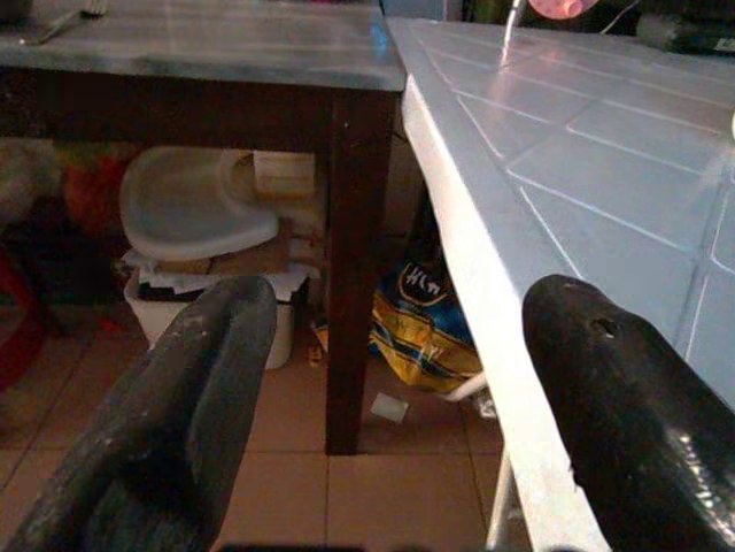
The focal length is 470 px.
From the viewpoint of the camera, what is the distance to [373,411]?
3.149 feet

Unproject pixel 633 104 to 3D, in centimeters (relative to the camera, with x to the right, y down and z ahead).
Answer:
(23.4, -15.5, 41.5)

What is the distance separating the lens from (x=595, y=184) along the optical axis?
281mm

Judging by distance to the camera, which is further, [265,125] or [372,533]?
[372,533]

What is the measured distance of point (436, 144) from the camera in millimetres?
314

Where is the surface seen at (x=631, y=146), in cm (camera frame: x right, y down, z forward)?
(18.5, -9.3, 33.2)

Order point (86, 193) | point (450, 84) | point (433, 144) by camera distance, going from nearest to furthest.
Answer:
1. point (433, 144)
2. point (450, 84)
3. point (86, 193)

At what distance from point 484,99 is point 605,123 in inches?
3.82

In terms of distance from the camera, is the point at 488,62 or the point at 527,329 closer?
the point at 527,329

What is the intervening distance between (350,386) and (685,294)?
60.3 centimetres

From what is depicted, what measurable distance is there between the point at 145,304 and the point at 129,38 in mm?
608

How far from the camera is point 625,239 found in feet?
0.777

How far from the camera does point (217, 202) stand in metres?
0.963

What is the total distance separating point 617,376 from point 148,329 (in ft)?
3.457

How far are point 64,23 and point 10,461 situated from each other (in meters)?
0.779

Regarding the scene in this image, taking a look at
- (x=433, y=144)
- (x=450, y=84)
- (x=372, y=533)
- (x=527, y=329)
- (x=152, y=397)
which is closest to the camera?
(x=152, y=397)

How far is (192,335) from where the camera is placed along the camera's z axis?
7.3cm

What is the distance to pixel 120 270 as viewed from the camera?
3.692 ft

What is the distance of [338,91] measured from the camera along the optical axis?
44.9 cm

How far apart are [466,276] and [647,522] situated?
174 mm

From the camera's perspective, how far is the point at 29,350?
38.66 inches

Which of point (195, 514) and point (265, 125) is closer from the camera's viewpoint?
point (195, 514)

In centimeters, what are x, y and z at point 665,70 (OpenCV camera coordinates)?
(34.2, -24.1, 54.0)
